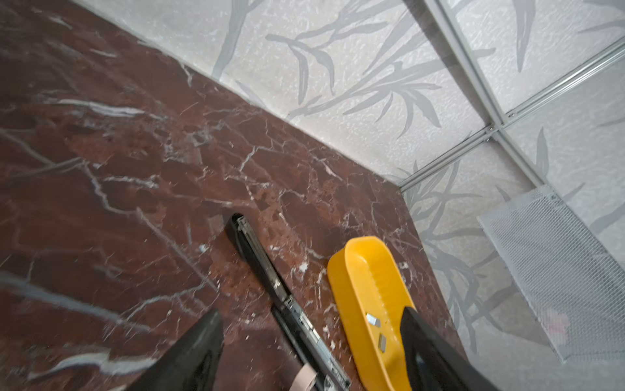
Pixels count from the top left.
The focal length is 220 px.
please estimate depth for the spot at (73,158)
256 mm.
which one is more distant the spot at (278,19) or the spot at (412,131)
The spot at (412,131).
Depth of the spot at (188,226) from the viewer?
302 mm.
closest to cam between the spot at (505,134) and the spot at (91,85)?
The spot at (91,85).
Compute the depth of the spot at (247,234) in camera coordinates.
324 mm.
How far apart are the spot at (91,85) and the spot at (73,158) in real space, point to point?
123 mm.
